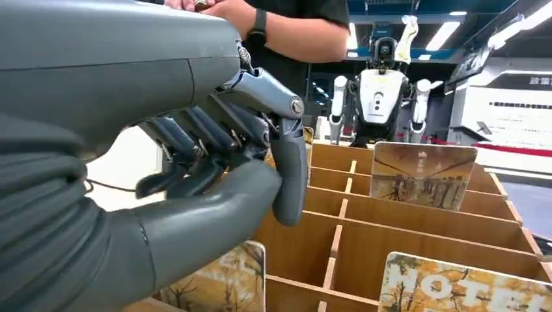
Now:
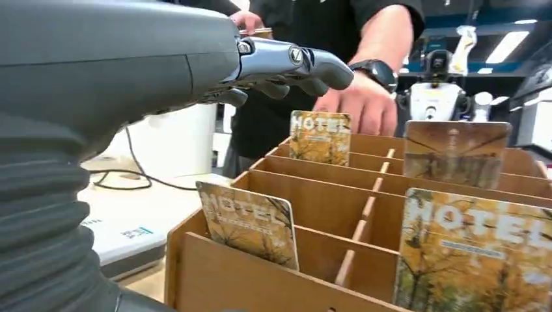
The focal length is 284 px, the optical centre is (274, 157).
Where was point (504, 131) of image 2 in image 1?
[472, 155]
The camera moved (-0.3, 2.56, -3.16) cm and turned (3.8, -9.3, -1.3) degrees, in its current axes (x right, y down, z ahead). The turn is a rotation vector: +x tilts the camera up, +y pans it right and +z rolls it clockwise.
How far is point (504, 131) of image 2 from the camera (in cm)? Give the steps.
Same point in image 1: (472, 155)
Lens distortion: small
Without the rotation = (472, 155) rotated by (-3.8, 9.3, 1.3) degrees = (550, 181)
Parallax in y = 181 - 131 = 50 px
Pixels from centre = 181 - 157 = 24 px
Depth = (focal length * move down - pixels from centre * move ahead) / parallax = (284 * 2.56 - 24 * (-3.16)) / 50 = (727.04 - (-75.84)) / 50 = 802.88 / 50 = 16.1 cm
